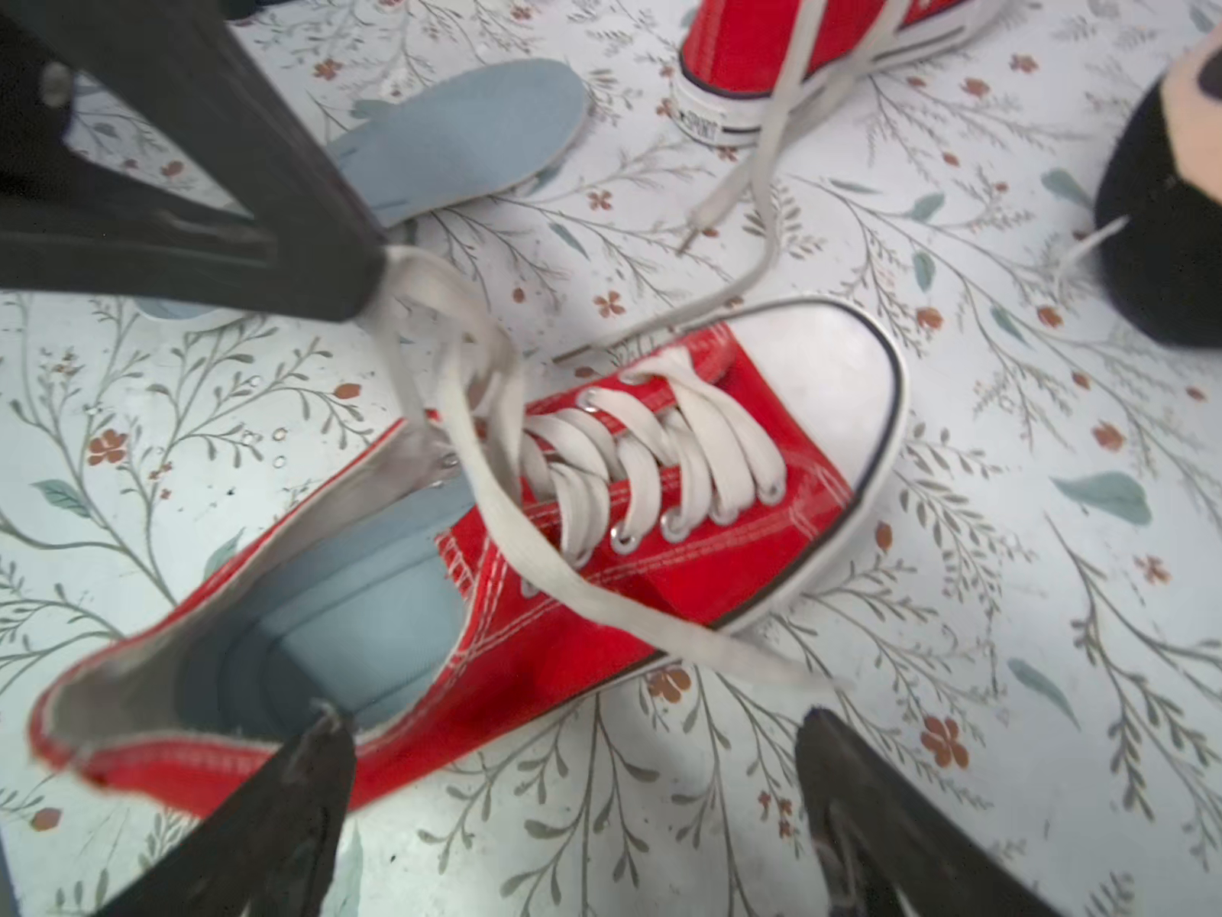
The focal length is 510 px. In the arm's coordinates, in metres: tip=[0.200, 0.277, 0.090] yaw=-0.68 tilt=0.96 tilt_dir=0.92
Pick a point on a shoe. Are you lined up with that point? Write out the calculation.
Shoe: pixel (479, 578)
Going straight down, the gripper lands at: (588, 742)
Offset right in the image ~ -0.026 m
Offset up in the image ~ 0.032 m
Image right, in the arm's axes = (cos(yaw), sin(yaw)) = (cos(-0.68), sin(-0.68)) = (0.778, -0.629)
Image up, in the arm's axes = (-sin(yaw), cos(yaw)) = (0.629, 0.778)
Move = offset right * image right + offset up * image up = -0.026 * (0.778, -0.629) + 0.032 * (0.629, 0.778) = (0.000, 0.041) m
New position = tip + move = (0.200, 0.277) + (0.000, 0.041) = (0.200, 0.318) m
Distance to move = sqrt(0.000**2 + 0.041**2) = 0.041 m
Lined up (within 0.02 m)? 0.041 >= 0.02, so no
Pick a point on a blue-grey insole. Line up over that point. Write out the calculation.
Blue-grey insole: pixel (469, 138)
Going straight down, the gripper lands at: (588, 742)
Offset right in the image ~ -0.064 m
Offset up in the image ~ 0.264 m
Image right, in the arm's axes = (cos(yaw), sin(yaw)) = (cos(-0.68), sin(-0.68)) = (0.778, -0.629)
Image up, in the arm's axes = (-sin(yaw), cos(yaw)) = (0.629, 0.778)
Move = offset right * image right + offset up * image up = -0.064 * (0.778, -0.629) + 0.264 * (0.629, 0.778) = (0.116, 0.246) m
New position = tip + move = (0.200, 0.277) + (0.116, 0.246) = (0.316, 0.523) m
Distance to move = sqrt(0.116**2 + 0.246**2) = 0.272 m
Lined up already (within 0.02 m)? 0.272 >= 0.02, so no
